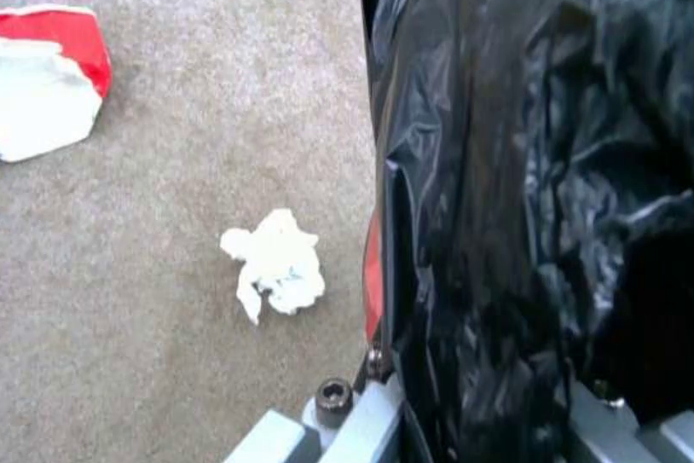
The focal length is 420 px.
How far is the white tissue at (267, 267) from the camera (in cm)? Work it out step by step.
Physical size ≈ 6.9 cm
Edge pixels: (239, 277), (315, 251)
Apparent size = √((315 - 239)² + (277 - 251)²) = 80 px
Depth = focal length · physical size / apparent size = 420 · 6.9 / 80 = 36.2 cm
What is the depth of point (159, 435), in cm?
31.1
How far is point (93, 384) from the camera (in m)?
0.306
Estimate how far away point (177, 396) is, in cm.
32.5
